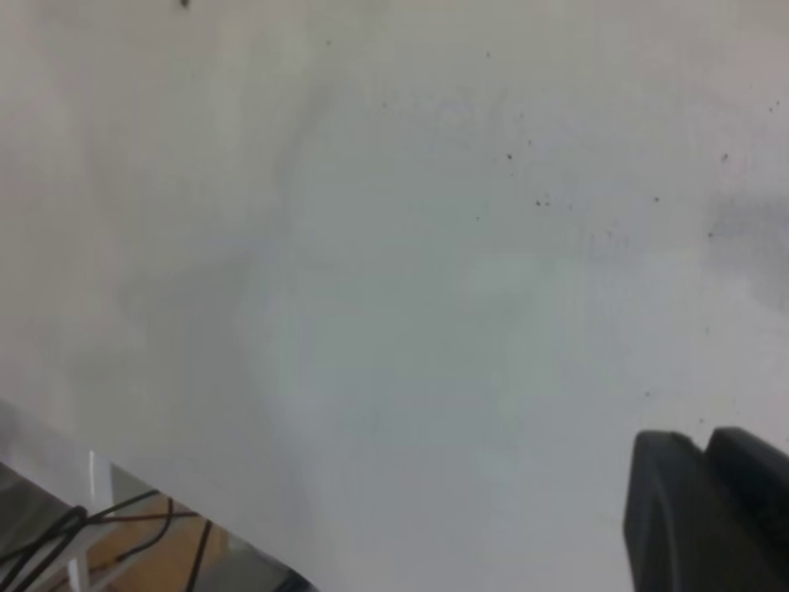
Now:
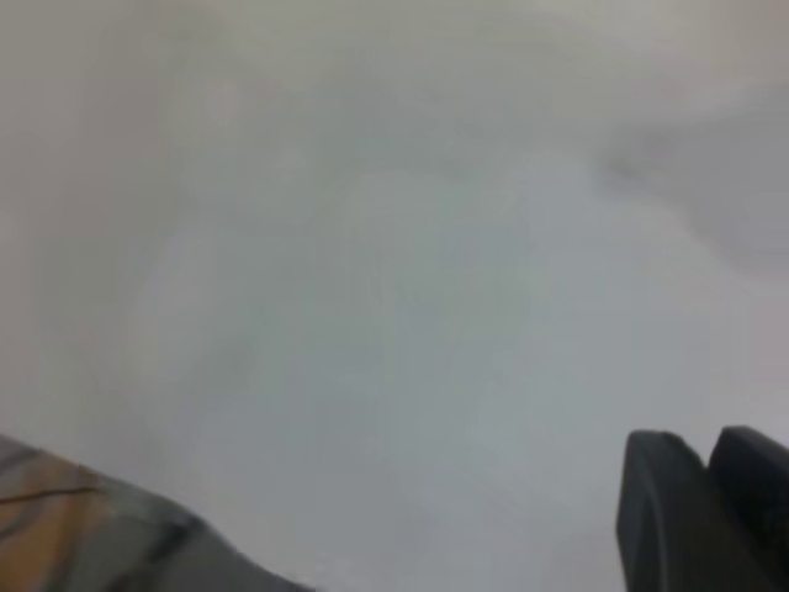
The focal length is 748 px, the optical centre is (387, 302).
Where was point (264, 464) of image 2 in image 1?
[388, 553]
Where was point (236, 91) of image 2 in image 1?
[390, 156]
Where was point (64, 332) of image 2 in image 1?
[199, 388]
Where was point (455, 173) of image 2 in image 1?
[634, 257]
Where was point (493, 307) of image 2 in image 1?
[670, 416]
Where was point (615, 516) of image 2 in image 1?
on the gripper
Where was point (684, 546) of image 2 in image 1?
on the gripper
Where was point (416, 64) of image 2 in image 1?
[596, 133]
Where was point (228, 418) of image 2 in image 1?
[354, 498]
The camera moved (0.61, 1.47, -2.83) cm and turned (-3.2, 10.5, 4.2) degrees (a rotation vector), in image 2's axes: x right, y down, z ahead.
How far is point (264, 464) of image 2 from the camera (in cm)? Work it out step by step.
Same point in image 1: (388, 553)
Lens distortion: small
With the camera's turn undone = (388, 553) rotated by (3.2, -10.5, -4.2) degrees = (268, 515)
Parallax in y = 515 − 464 = 51 px
Pixels from centre = 515 − 302 = 213 px
Depth = (focal length × move down − pixels from centre × move ahead) / parallax = (748 × 1.47 − 213 × (-2.83)) / 51 = (1099.56 − (-602.79)) / 51 = 1702.35 / 51 = 33.4 cm
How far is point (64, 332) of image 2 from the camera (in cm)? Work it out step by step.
Same point in image 1: (199, 388)
Lens distortion: small
With the camera's turn undone = (199, 388) rotated by (3.2, -10.5, -4.2) degrees = (52, 370)
Parallax in y = 370 − 332 = 38 px
Pixels from centre = 370 − 302 = 68 px
Depth = (focal length × move down − pixels from centre × move ahead) / parallax = (748 × 1.47 − 68 × (-2.83)) / 38 = (1099.56 − (-192.44)) / 38 = 1292 / 38 = 34.0 cm
